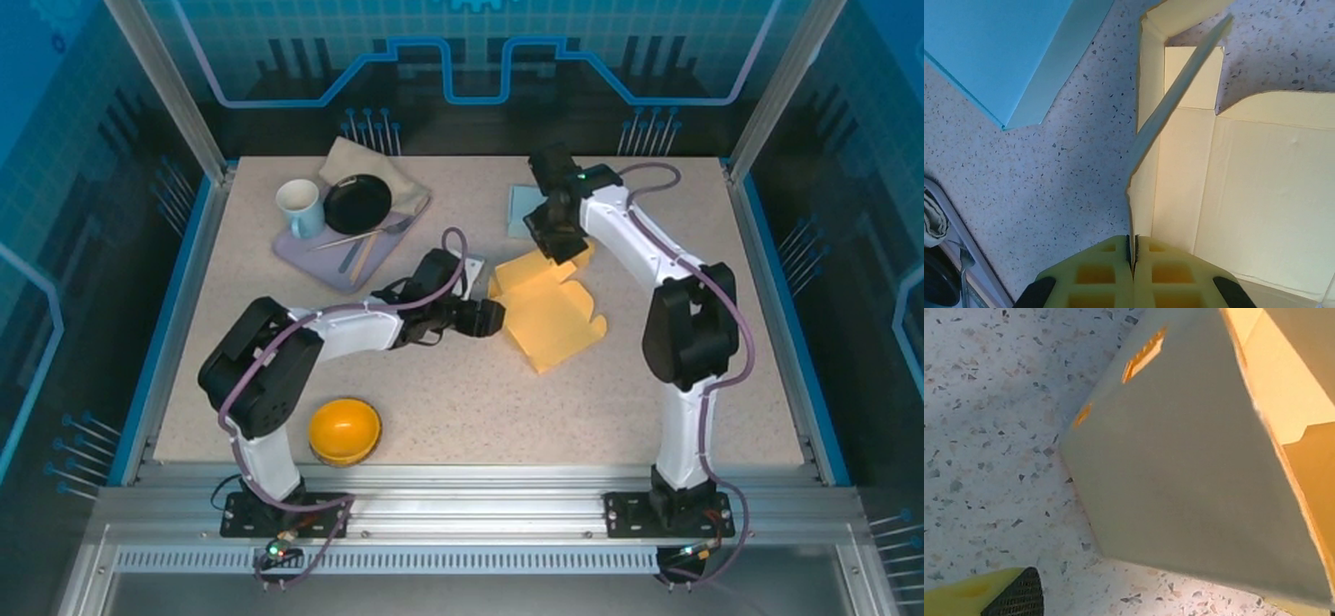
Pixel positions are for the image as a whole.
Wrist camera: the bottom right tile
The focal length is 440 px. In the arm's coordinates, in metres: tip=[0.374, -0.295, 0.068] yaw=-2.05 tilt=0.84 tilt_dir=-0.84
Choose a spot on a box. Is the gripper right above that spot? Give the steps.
Box: pixel (1192, 489)
Where the gripper would land: (1126, 584)
Error right in the picture ≈ -0.007 m, after correcting for the viewing angle (in raw pixels, the point is right of the landing spot)
Error up in the picture ≈ 0.018 m
Picture right, in the arm's axes = (cos(yaw), sin(yaw)) = (cos(-2.05), sin(-2.05)) = (-0.461, -0.887)
Picture up, in the arm's axes = (-sin(yaw), cos(yaw)) = (0.887, -0.461)
Move = error right * picture right + error up * picture up = -0.007 * (-0.461, -0.887) + 0.018 * (0.887, -0.461) = (0.019, -0.002) m
Target = tip + move = (0.374, -0.295) + (0.019, -0.002) = (0.393, -0.297) m
Distance to move = sqrt(0.019^2 + (-0.002)^2) = 0.019 m
Lined up (within 0.02 m)? 0.019 < 0.02, so yes
